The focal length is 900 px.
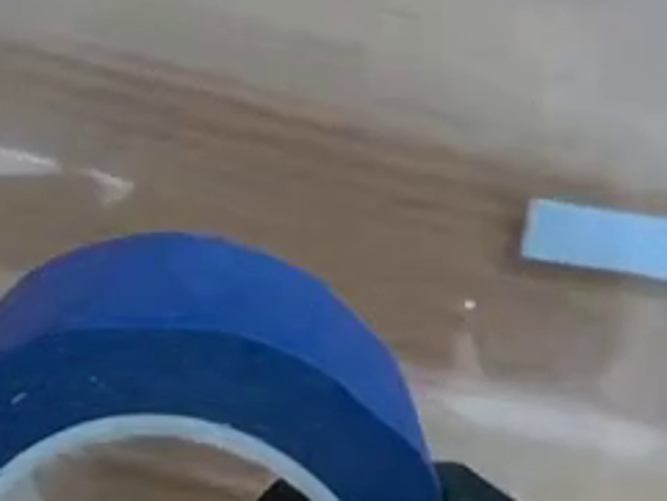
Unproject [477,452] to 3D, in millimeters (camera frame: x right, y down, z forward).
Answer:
(24, 34, 150)

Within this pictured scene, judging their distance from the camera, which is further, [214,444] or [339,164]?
[339,164]

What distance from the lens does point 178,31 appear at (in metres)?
0.13

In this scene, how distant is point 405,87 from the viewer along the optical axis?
0.454 ft

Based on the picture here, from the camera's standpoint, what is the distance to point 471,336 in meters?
0.15

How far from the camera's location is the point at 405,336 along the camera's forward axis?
0.476 feet

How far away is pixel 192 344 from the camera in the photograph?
0.08 m

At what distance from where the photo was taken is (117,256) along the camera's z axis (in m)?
0.10

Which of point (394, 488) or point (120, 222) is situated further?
point (120, 222)

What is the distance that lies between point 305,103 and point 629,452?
8.0 cm

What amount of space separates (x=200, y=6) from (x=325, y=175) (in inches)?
1.20

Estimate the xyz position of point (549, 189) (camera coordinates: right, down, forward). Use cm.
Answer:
(3.4, -0.9, 14.3)

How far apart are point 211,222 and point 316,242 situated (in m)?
0.02

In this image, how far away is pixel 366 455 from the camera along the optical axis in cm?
8.8

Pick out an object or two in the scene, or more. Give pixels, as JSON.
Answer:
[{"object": "blue tape roll", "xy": [153, 438]}]

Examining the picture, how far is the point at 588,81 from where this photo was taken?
5.55 inches

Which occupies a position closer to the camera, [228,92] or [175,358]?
[175,358]
